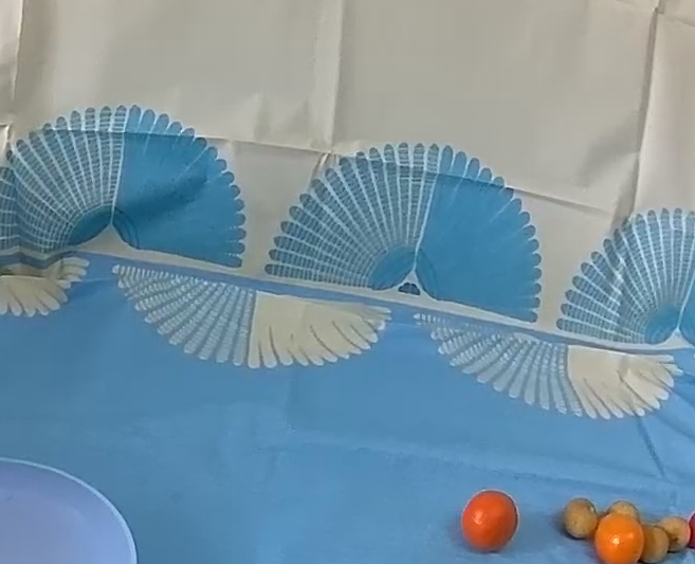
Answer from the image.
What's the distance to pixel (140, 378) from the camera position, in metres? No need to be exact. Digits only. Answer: 0.61
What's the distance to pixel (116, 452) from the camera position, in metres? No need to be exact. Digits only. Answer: 0.52
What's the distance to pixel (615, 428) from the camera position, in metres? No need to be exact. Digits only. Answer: 0.65
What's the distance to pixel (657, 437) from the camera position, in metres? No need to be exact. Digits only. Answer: 0.64
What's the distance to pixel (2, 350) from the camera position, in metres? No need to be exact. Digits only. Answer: 0.61
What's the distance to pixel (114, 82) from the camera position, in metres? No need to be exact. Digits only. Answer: 0.72
